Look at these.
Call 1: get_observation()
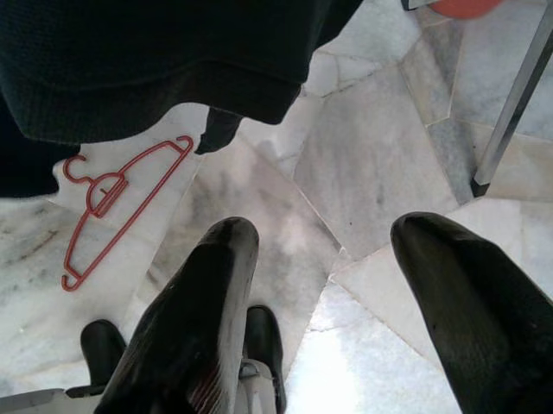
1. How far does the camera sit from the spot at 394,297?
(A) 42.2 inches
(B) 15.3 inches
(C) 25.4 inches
(C) 25.4 inches
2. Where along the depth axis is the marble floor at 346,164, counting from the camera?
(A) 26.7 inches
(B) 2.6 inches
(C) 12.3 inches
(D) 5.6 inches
(A) 26.7 inches
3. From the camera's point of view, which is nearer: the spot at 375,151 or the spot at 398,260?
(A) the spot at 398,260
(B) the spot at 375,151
(A) the spot at 398,260
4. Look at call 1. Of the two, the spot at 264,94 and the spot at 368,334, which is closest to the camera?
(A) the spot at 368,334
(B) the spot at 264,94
(B) the spot at 264,94
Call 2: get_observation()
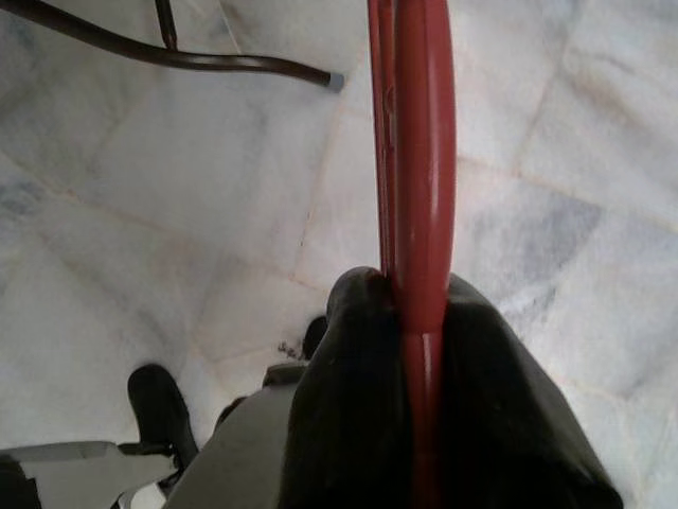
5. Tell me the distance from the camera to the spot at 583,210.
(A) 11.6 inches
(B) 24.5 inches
(B) 24.5 inches
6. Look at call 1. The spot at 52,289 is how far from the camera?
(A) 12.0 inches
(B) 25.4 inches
(B) 25.4 inches
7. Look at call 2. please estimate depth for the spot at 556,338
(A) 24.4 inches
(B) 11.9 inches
(A) 24.4 inches
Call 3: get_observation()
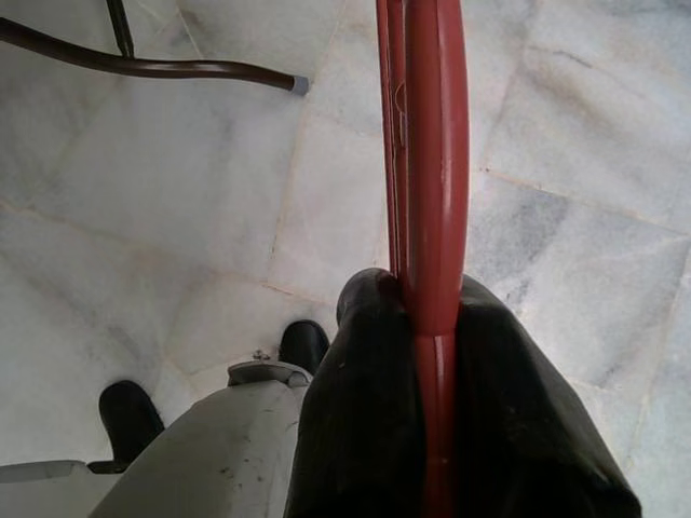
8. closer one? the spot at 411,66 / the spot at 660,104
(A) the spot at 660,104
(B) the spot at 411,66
(B) the spot at 411,66
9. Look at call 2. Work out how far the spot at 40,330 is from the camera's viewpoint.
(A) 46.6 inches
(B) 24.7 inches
(B) 24.7 inches
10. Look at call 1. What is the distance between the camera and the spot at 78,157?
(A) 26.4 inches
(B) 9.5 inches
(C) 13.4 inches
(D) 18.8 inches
(A) 26.4 inches
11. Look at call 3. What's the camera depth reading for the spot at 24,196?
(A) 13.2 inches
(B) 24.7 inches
(B) 24.7 inches
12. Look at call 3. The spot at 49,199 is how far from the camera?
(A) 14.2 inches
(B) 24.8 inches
(B) 24.8 inches
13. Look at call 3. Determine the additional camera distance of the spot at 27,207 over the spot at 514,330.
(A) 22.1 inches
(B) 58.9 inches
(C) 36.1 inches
(A) 22.1 inches
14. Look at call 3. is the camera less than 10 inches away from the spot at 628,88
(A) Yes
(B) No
(B) No
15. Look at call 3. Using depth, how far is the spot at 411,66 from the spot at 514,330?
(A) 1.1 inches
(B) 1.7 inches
(B) 1.7 inches
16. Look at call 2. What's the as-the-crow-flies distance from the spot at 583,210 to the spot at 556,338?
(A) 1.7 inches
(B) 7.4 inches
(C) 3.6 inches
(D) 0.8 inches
(B) 7.4 inches
